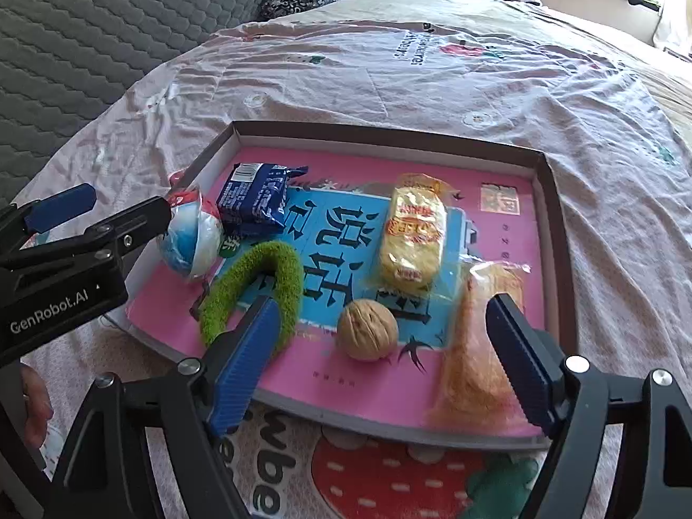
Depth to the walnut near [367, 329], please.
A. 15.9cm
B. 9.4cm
A.
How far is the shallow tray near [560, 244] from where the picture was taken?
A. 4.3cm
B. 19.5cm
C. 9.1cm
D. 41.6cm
B.
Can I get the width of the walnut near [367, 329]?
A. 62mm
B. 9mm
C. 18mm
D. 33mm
D.
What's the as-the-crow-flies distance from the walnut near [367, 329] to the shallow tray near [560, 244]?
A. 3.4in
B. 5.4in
B.
